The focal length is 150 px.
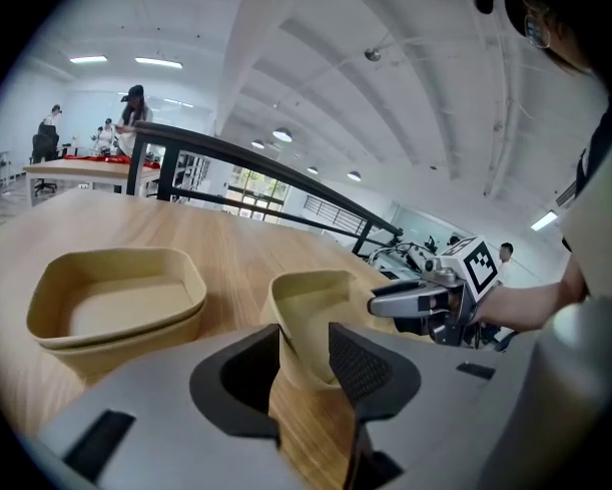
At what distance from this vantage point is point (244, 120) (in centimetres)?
470.8

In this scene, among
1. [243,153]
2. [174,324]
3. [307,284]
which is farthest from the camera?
[243,153]

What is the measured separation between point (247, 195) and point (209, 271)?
7.119 m

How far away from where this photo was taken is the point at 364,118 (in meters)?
3.363

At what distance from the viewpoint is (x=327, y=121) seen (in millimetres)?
3984

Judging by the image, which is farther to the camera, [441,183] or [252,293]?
[441,183]

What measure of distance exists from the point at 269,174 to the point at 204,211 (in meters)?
0.348

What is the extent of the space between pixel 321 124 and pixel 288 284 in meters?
5.729

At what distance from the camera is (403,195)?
4.804m

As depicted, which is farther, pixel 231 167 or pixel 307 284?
pixel 231 167

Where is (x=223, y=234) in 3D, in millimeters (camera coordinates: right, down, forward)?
(-219, -28, 378)

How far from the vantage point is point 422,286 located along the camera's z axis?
0.599ft

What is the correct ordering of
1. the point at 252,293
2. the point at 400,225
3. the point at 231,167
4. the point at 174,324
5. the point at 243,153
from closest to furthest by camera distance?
the point at 174,324, the point at 252,293, the point at 243,153, the point at 400,225, the point at 231,167

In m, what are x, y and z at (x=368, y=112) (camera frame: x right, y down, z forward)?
(1.593, -3.446, 3.062)

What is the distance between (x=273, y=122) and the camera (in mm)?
4635

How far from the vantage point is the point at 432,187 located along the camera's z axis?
4.114m

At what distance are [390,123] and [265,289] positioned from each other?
4886mm

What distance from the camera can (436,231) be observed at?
14.017 ft

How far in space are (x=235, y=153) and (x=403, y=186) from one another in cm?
600.6

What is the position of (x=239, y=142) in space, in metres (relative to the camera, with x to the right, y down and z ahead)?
(-2.651, -4.127, 5.199)

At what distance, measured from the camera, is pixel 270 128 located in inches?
200.73

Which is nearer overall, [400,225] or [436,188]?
[436,188]

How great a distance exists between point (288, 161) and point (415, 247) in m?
6.678
